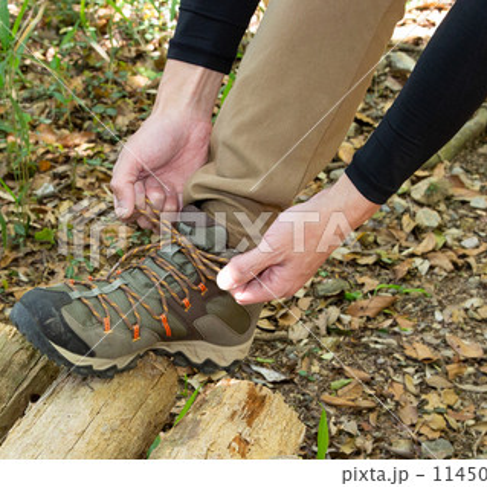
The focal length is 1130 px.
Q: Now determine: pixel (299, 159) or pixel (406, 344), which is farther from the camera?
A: pixel (406, 344)
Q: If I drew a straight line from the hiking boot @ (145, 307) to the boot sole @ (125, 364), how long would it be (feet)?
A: 0.2 ft
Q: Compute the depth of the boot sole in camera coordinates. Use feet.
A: 4.3 ft
